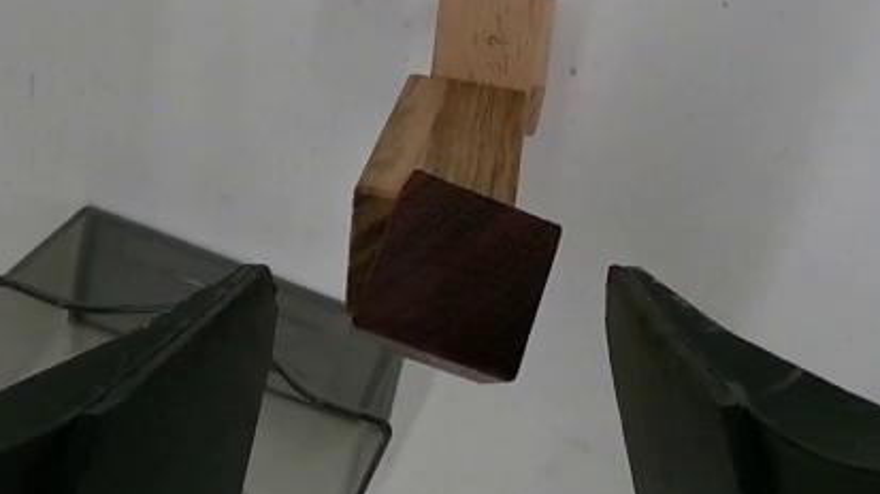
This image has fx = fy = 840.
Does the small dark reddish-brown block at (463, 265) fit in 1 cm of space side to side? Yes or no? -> No
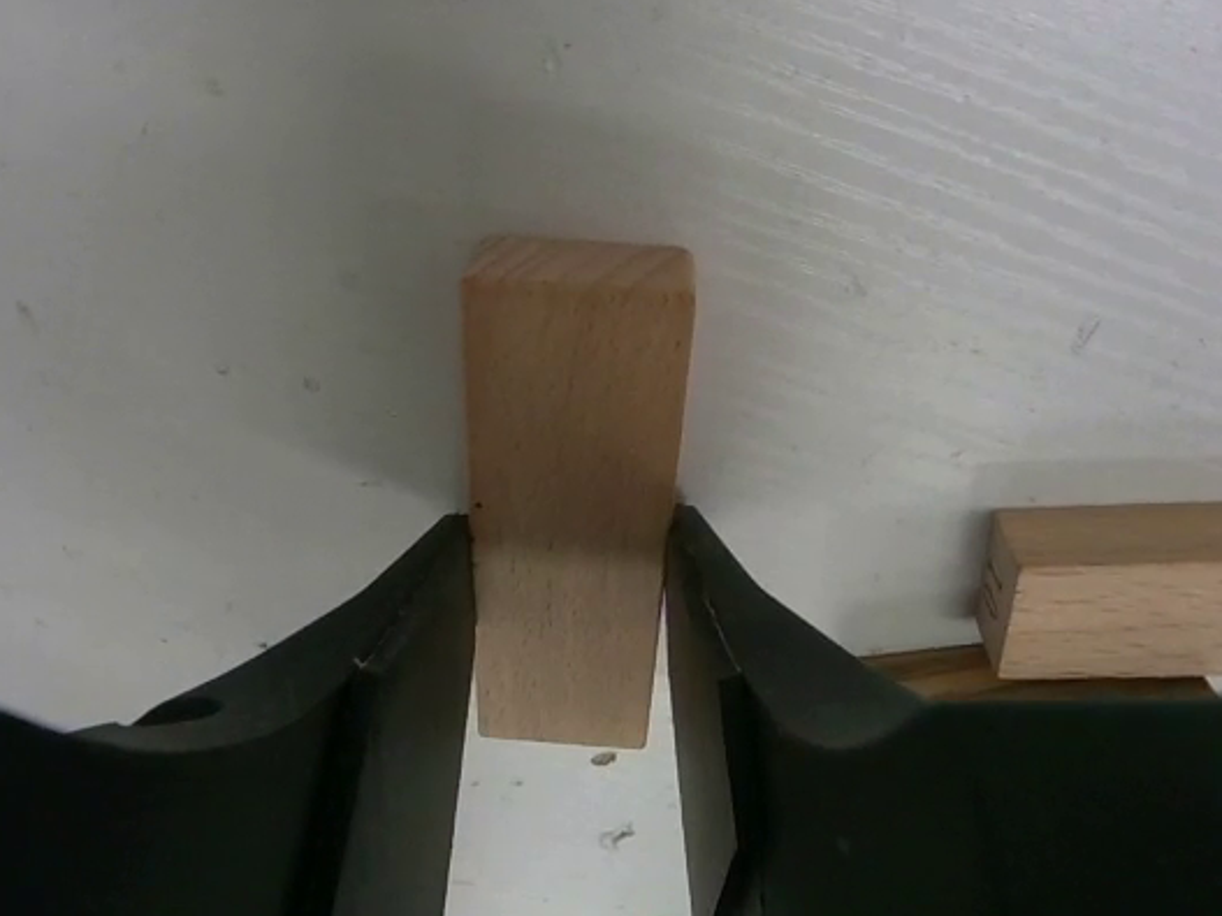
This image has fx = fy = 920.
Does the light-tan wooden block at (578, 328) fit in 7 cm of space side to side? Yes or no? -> Yes
